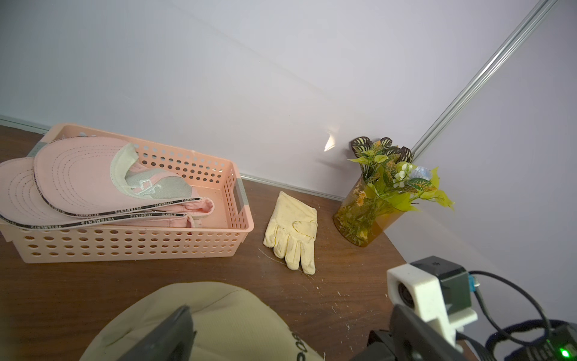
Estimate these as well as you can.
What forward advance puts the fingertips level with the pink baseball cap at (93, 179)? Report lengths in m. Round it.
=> Roughly 0.20 m
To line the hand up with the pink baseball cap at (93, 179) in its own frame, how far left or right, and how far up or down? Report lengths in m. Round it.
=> 0.27 m to the left, 0.02 m down
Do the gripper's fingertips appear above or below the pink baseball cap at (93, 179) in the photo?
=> Below
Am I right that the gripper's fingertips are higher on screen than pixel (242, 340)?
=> Yes
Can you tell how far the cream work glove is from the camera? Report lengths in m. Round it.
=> Roughly 0.53 m
